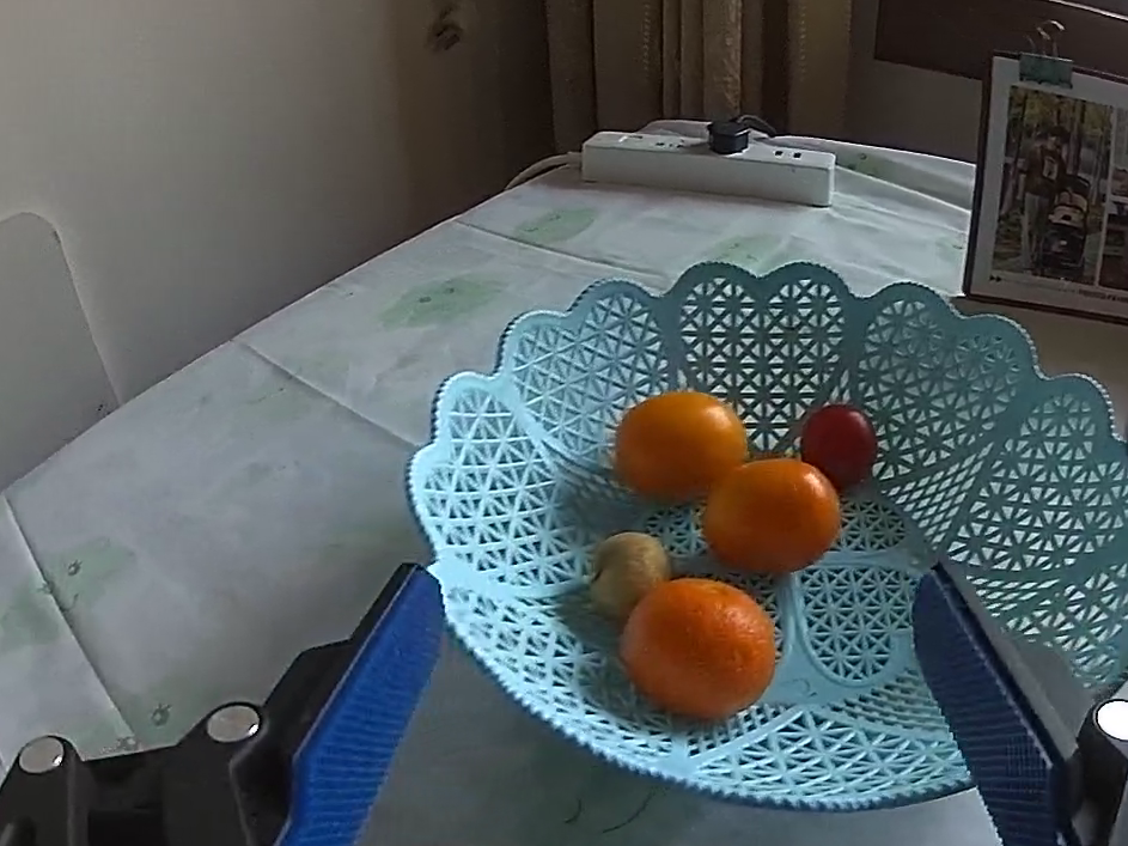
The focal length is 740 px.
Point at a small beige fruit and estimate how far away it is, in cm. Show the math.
Location: (629, 561)
Opposite edges: (592, 598), (657, 541)
Size in pixels = √((657 - 592)² + (598 - 541)²) = 86 px
Real size ≈ 2.5 cm
Depth = focal length · real size / size in pixels = 740 · 2.5 / 86 = 21.5 cm
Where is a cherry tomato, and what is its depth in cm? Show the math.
Location: (835, 437)
Opposite edges: (809, 415), (871, 469)
Size in pixels = √((871 - 809)² + (469 - 415)²) = 82 px
Real size ≈ 3.0 cm
Depth = focal length · real size / size in pixels = 740 · 3.0 / 82 = 27.1 cm
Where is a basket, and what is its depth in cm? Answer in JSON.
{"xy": [1008, 475], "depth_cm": 23.6}
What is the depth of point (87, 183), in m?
0.45
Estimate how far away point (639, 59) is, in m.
0.80
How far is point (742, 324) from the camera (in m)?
0.29
